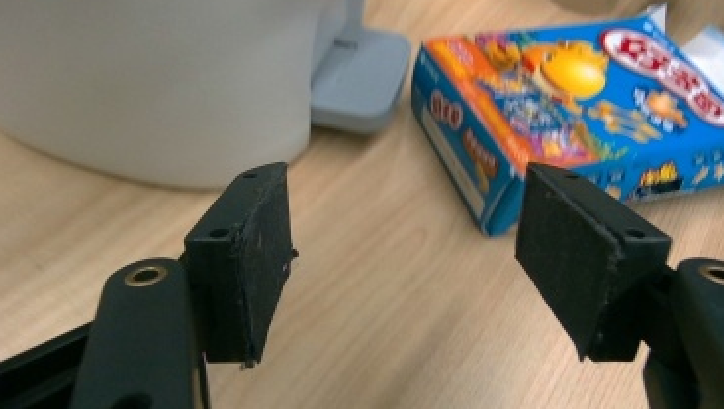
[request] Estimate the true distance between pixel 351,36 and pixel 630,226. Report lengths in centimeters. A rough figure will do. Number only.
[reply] 18
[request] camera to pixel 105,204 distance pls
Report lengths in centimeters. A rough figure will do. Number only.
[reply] 19
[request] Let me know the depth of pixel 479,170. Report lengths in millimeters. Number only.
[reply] 181
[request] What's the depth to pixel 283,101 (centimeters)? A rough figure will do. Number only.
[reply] 17
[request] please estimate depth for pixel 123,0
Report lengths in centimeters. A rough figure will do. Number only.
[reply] 12
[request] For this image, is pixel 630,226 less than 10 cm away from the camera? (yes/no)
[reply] Yes
